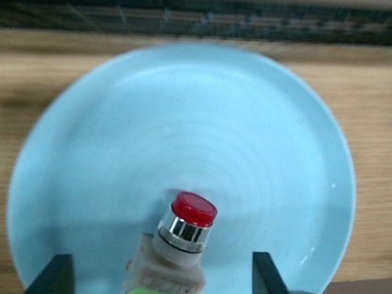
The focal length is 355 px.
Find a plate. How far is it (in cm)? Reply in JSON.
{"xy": [184, 128], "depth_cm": 20.0}
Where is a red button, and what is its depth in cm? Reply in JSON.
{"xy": [170, 265], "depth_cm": 18.5}
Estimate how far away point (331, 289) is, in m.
0.267
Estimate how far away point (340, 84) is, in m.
0.227
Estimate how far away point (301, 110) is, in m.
0.207
